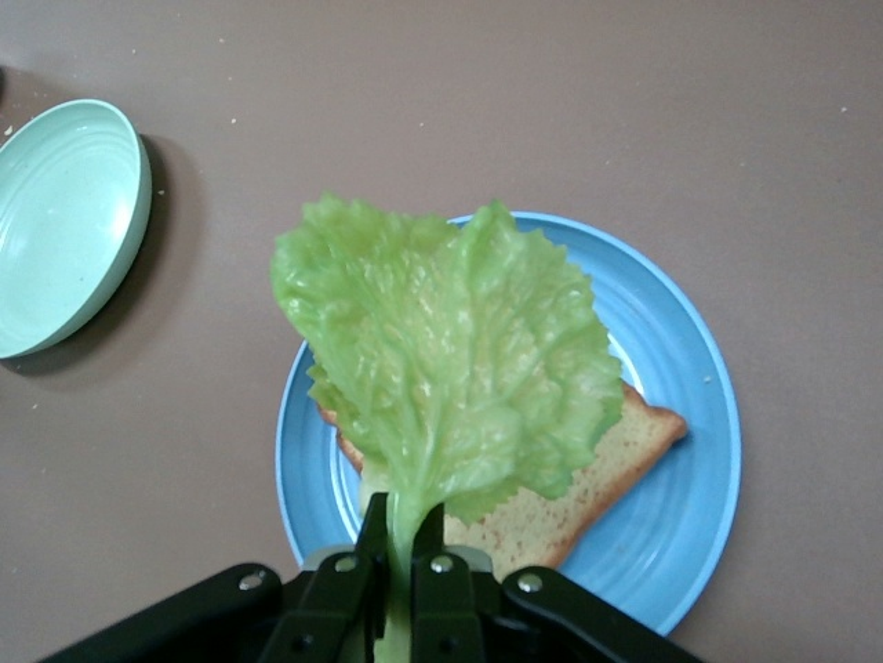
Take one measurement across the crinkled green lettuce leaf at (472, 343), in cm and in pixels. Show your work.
True size ≈ 7.5 cm
Opposite edges: (332, 409), (590, 288)
Size in the image = √((590 - 332)² + (409 - 288)²) = 285 px
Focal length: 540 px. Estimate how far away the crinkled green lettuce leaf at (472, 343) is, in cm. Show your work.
Depth = focal length × true size / size in the image = 540 × 7.5 / 285 = 14.2 cm
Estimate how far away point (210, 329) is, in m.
0.329
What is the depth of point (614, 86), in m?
0.280
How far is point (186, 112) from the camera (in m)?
0.399
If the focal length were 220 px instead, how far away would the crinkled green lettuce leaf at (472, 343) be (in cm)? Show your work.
Depth = focal length × true size / size in the image = 220 × 7.5 / 285 = 5.8 cm
